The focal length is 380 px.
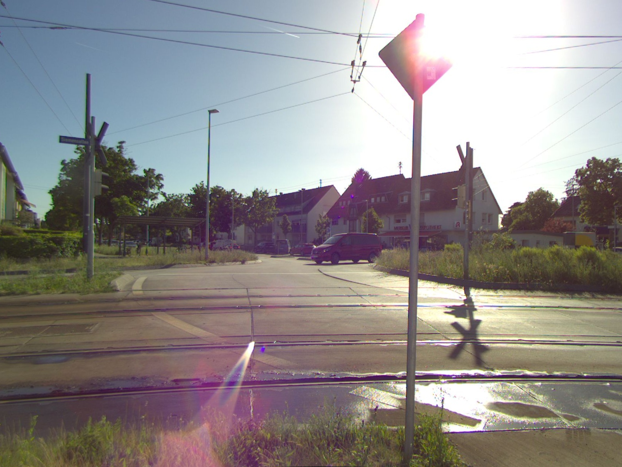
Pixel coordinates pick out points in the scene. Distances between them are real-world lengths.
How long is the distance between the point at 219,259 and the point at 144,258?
4.13 m

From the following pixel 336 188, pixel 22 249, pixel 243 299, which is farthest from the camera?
pixel 336 188

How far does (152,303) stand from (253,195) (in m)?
59.8

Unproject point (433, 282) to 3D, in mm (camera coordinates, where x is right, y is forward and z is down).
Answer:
(3827, 11771, 1462)

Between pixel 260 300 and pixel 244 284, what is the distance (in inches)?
102

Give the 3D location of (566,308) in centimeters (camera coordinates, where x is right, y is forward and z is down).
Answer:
(546, 796, 153)

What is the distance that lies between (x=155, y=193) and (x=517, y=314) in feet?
144

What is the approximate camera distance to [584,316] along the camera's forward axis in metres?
7.15

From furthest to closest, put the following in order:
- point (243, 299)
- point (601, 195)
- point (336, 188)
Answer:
point (336, 188)
point (601, 195)
point (243, 299)

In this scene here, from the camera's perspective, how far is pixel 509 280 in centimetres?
1157

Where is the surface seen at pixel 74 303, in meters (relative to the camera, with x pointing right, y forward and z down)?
(-4.84, 7.98, 1.38)

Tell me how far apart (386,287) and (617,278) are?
7.02 m

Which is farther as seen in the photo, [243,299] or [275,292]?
[275,292]

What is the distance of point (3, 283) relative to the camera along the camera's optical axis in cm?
1038

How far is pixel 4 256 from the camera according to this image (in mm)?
16706

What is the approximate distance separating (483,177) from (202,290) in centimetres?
4644

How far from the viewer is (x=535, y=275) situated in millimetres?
11452

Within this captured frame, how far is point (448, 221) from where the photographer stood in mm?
45389

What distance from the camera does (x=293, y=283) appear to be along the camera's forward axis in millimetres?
11580

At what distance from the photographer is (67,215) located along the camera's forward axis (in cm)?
5651

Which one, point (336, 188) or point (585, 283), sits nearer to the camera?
point (585, 283)

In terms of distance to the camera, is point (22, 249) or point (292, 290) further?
point (22, 249)

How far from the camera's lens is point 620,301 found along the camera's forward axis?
881 centimetres
